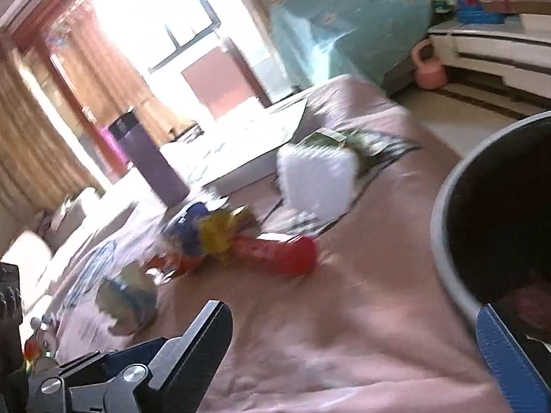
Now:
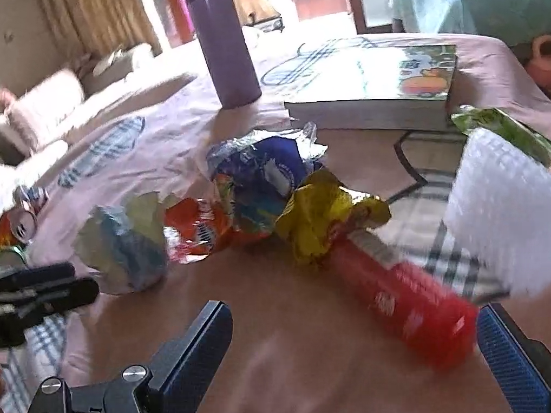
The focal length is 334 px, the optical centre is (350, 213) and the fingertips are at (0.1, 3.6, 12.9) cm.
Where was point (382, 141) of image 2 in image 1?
[265, 184]
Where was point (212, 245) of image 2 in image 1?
[177, 271]
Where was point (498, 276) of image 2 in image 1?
[326, 219]
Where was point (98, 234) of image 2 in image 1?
[109, 291]
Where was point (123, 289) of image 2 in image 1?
[134, 327]
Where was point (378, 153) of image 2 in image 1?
[263, 192]
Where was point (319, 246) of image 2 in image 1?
[225, 245]
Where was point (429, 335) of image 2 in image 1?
[287, 258]
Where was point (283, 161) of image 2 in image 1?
[202, 215]
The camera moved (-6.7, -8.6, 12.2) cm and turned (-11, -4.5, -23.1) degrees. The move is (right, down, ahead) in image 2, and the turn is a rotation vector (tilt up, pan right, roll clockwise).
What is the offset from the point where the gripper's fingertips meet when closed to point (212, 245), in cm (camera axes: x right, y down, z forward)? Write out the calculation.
Match in image 1: (177, 271)
Lens distortion: noticeable, but triangulation still works here
Corrected for the turn = (177, 271) rotated by (11, 4.5, 23.1) degrees = (212, 142)
Shift in y = 142 - 245 = -103 px
Pixels from centre = 142 - 213 = -71 px
Depth = (focal length * move down - pixels from centre * move ahead) / shift = (334 * (-8.6) - (-71) * 12.2) / (-103) = (-2872.4 - (-866.2)) / (-103) = -2006.2 / (-103) = 19.5 cm
Right of the camera ≈ -8.6 cm
Down from the camera ≈ 2.0 cm
Offset = (right, down, depth) - fingertips = (-8.6, 2.0, 19.5) - (0.1, 3.6, 12.9) = (-8.7, -1.6, 6.6) cm
Between the fingers? no
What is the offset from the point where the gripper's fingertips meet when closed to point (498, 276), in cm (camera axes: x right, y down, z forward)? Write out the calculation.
Match in image 1: (326, 219)
Lens distortion: too large to triangulate
Estimated depth ≈ 15.9 cm
Right of the camera ≈ 7.7 cm
Down from the camera ≈ 3.3 cm
Offset = (right, down, depth) - fingertips = (7.7, 3.3, 15.9) - (0.1, 3.6, 12.9) = (7.6, -0.3, 3.0) cm
Between the fingers? no
